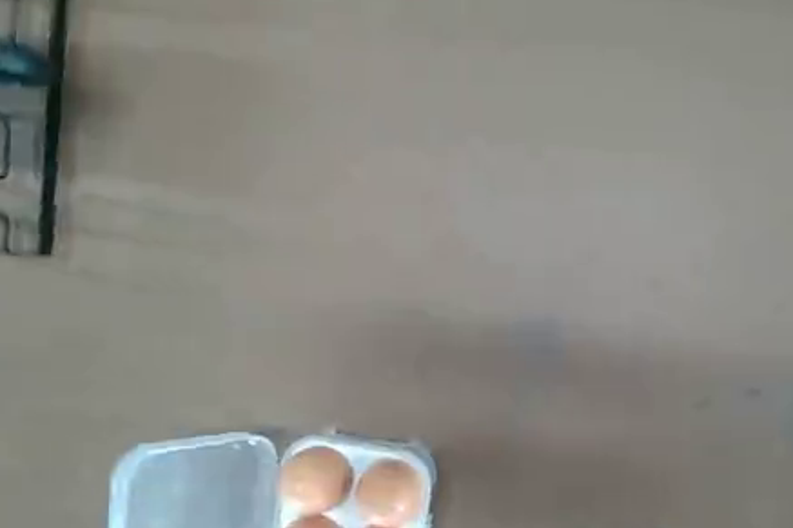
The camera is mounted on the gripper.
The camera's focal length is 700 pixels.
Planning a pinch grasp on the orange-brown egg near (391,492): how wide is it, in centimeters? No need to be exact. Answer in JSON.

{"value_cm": 4}

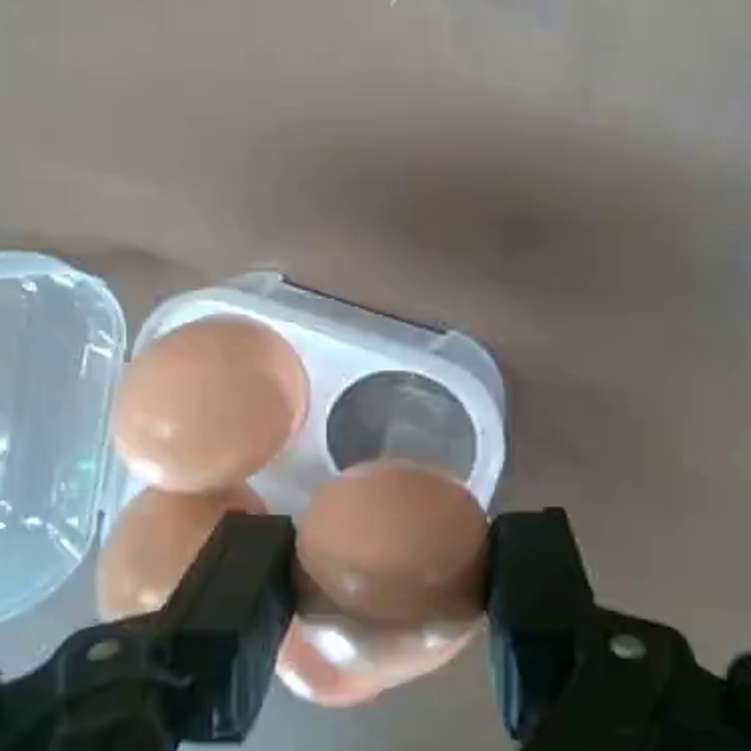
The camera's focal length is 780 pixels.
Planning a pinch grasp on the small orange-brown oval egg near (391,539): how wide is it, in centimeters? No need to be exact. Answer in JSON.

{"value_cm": 3}

